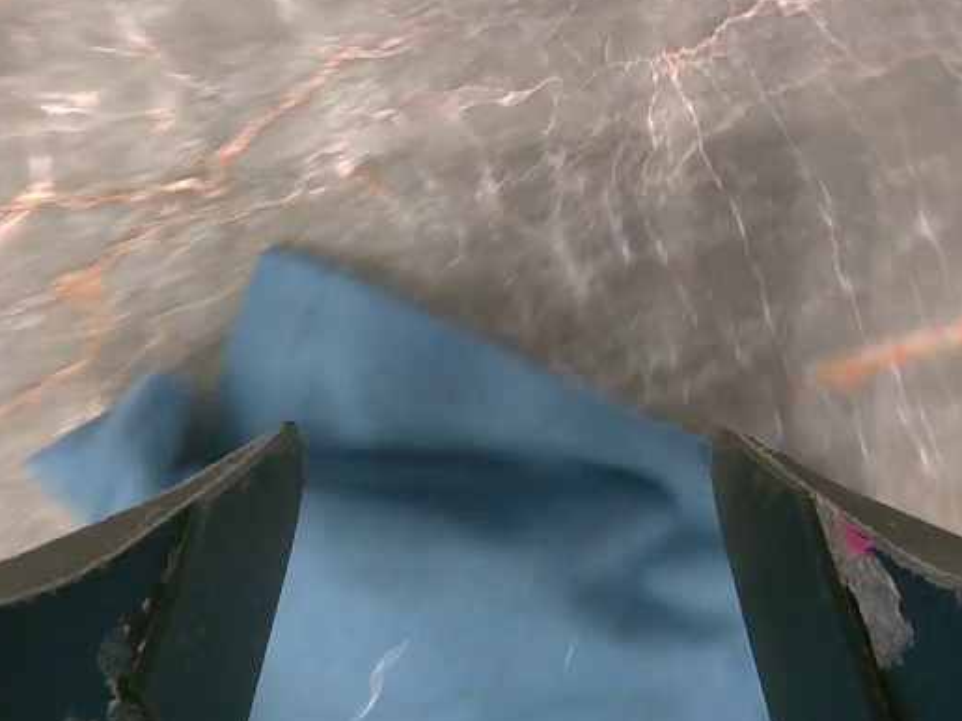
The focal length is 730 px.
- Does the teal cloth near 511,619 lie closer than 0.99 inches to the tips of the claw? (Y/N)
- N
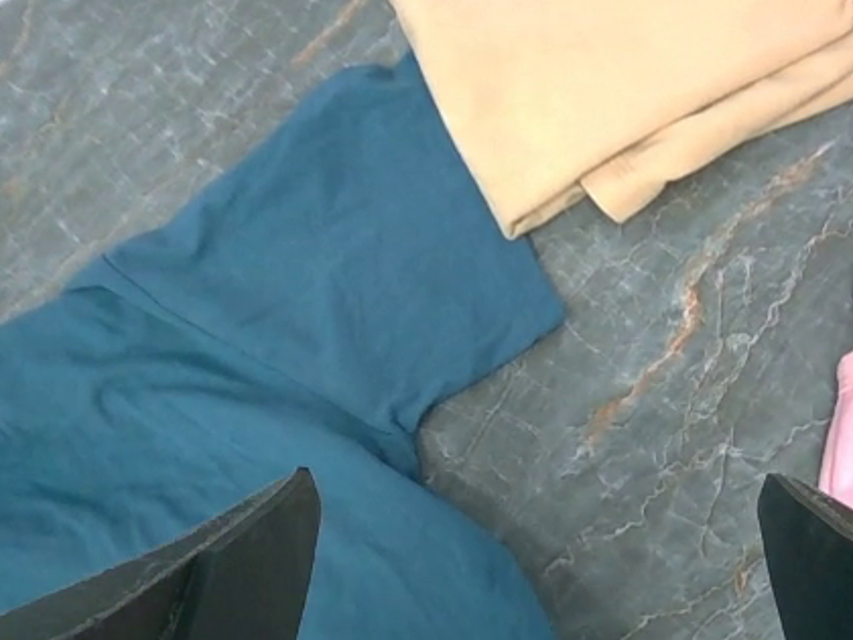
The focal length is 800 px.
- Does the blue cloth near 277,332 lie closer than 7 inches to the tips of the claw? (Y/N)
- N
